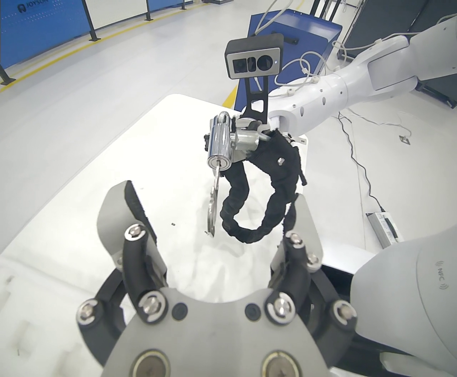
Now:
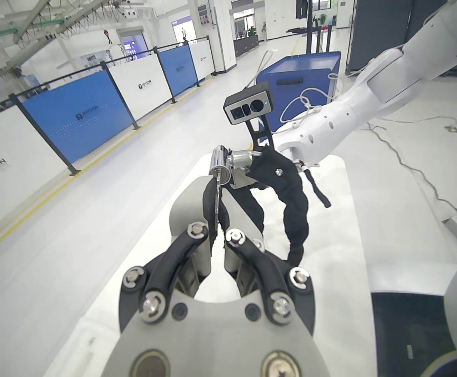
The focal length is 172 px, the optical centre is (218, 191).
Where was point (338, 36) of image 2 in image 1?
[344, 12]
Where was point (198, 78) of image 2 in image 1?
[185, 1]
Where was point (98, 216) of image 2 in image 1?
[32, 140]
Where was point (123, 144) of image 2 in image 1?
[74, 56]
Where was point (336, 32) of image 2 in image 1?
[344, 7]
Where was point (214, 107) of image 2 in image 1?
[198, 41]
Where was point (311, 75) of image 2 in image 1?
[308, 39]
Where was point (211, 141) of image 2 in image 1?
[187, 80]
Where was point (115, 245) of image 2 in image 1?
[52, 178]
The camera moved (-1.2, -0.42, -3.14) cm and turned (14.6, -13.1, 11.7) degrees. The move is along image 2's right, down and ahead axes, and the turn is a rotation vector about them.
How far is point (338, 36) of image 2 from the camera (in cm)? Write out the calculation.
Same point in image 1: (344, 12)
Lens distortion: too large to triangulate
Estimated depth ≈ 392.1 cm
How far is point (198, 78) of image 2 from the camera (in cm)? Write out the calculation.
Same point in image 1: (185, 1)
Lens distortion: too large to triangulate
Estimated depth ≈ 477.6 cm
